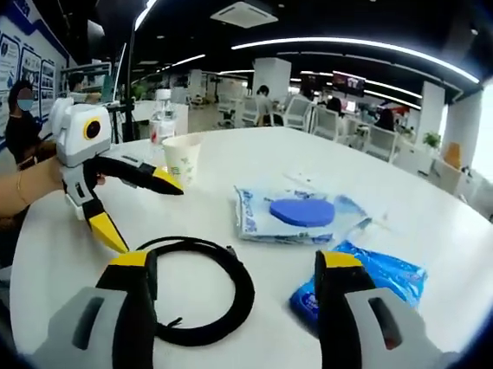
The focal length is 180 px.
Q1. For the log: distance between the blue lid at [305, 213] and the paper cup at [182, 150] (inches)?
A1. About 8 inches, straight-line.

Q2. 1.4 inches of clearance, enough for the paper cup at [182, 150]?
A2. nope

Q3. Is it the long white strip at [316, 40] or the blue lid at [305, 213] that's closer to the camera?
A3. The nearer one is the blue lid.

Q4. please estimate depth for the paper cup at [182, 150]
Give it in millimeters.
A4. Estimated at 290 millimeters.

